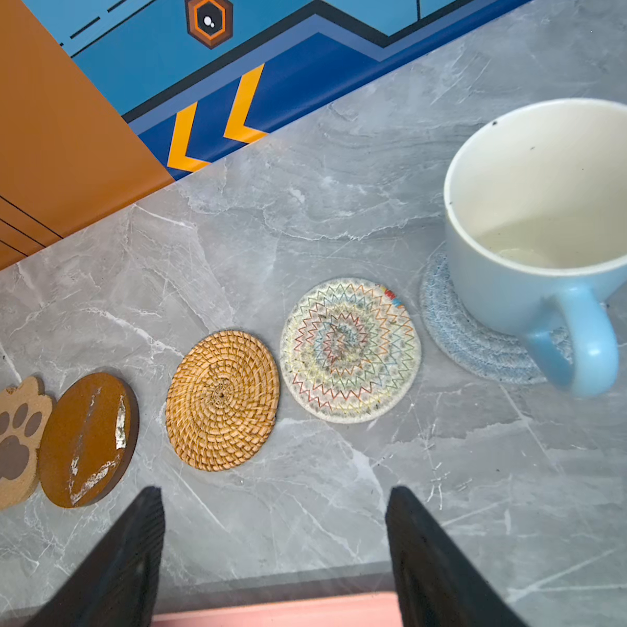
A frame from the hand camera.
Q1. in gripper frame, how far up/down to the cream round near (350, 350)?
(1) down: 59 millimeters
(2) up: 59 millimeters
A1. 1

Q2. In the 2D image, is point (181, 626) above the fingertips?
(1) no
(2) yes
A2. 1

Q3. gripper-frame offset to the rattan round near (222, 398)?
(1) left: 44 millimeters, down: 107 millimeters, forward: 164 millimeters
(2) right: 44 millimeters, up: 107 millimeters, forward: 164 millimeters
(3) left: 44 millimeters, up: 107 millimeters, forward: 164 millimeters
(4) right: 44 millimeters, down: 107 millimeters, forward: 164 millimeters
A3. 1

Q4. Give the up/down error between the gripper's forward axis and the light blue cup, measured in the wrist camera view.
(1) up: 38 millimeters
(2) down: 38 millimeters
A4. 1

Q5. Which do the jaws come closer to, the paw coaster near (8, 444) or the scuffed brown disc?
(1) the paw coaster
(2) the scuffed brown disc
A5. 2

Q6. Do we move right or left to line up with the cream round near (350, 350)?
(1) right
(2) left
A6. 1

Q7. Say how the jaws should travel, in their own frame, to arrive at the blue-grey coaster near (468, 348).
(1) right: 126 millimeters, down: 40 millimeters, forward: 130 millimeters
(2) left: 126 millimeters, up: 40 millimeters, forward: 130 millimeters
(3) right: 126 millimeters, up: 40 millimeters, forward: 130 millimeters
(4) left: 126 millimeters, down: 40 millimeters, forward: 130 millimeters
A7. 1

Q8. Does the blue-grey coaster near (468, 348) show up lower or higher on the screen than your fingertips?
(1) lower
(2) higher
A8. 2

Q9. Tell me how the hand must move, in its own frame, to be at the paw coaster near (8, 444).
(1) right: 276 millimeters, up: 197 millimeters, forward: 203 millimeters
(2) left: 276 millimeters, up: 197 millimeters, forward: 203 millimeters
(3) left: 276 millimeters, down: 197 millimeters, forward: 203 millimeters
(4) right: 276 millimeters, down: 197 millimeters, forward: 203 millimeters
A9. 3

